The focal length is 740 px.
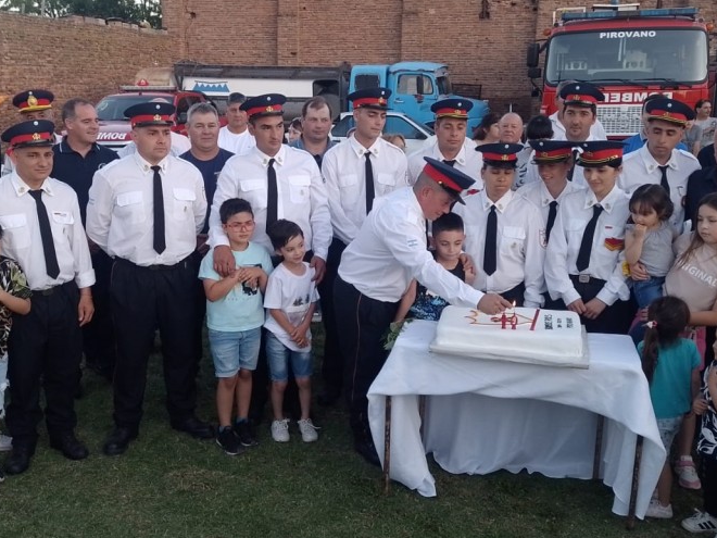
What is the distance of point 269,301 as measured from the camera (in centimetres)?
449

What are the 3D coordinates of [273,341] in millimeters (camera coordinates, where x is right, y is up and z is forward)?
(-535, -454, 4598)

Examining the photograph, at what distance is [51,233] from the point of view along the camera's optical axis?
3997mm

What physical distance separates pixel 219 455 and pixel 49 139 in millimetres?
2072

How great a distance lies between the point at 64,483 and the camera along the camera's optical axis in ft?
13.3

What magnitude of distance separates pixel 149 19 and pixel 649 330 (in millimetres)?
33443

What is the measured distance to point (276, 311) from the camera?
4493mm

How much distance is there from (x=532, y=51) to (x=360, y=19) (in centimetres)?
1155

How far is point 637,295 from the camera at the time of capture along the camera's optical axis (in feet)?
14.0

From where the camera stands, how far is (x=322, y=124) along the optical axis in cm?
542

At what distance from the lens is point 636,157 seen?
482 cm

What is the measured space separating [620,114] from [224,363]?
26.4 feet

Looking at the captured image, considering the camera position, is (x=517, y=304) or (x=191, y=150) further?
(x=191, y=150)

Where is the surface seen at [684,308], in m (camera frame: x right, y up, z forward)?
(1.62, -0.19, 3.75)

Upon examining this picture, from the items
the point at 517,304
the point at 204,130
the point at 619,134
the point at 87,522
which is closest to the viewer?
the point at 87,522

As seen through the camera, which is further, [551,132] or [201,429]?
[551,132]

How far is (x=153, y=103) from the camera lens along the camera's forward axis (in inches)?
171

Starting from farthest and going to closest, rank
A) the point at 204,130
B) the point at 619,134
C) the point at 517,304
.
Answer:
the point at 619,134 > the point at 204,130 > the point at 517,304

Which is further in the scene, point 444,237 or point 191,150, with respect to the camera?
point 191,150

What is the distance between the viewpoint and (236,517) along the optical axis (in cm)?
376

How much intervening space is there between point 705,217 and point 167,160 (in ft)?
9.98

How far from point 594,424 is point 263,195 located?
2420 mm

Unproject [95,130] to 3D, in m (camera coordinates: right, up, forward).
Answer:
(-1.93, 1.01, 5.29)
